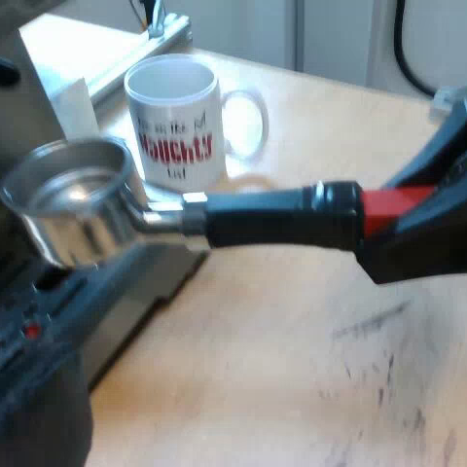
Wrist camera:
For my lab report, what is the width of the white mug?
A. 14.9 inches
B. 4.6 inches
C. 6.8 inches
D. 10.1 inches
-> B. 4.6 inches
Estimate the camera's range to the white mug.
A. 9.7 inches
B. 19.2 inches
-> B. 19.2 inches
